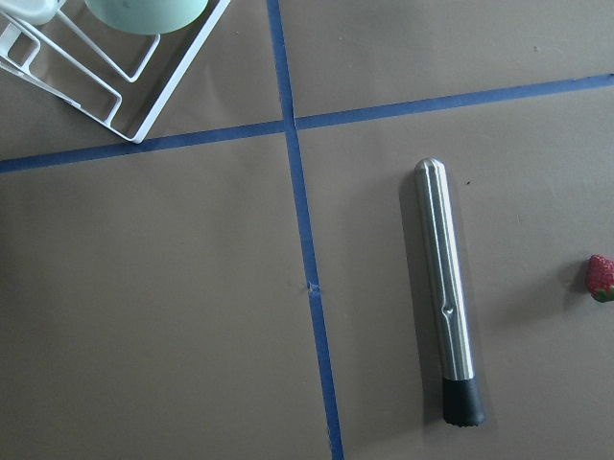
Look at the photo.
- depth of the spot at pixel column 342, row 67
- 36 centimetres
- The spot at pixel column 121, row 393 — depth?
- 36 centimetres
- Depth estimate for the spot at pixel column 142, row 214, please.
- 36 centimetres
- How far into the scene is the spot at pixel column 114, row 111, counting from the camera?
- 35 centimetres
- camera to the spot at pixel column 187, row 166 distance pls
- 36 centimetres
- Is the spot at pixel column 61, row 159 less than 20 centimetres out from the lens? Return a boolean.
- False
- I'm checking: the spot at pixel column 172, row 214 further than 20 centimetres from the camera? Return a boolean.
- True
